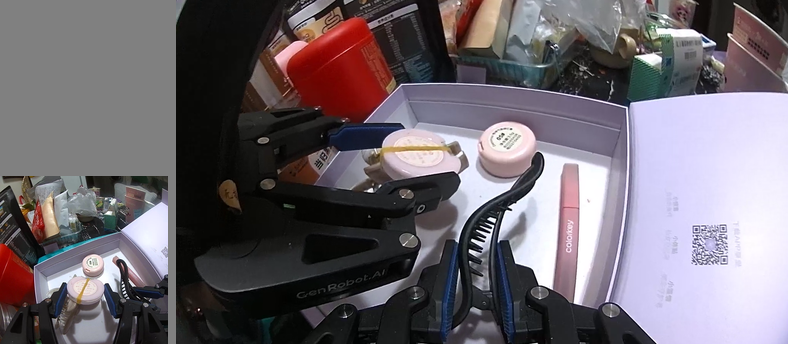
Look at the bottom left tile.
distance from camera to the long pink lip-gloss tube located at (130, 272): 0.159 m
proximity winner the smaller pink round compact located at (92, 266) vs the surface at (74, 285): The surface at (74, 285)
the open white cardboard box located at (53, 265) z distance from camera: 0.177 m
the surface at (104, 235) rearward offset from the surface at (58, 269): 0.050 m
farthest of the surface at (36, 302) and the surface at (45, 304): The surface at (36, 302)
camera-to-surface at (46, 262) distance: 0.163 m
